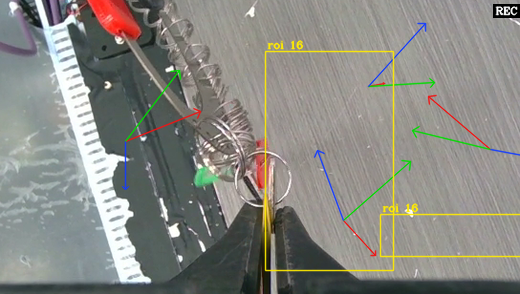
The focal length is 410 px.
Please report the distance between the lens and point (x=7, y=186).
46.5 cm.
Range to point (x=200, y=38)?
46.8 cm.
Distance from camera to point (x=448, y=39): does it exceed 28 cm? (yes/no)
Yes.
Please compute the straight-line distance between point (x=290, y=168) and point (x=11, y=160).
30.8 cm.
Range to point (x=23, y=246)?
45.9 cm.
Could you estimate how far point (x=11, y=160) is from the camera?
46.7 cm.
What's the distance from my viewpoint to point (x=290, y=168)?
44.9 cm.
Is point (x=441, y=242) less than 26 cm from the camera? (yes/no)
No.
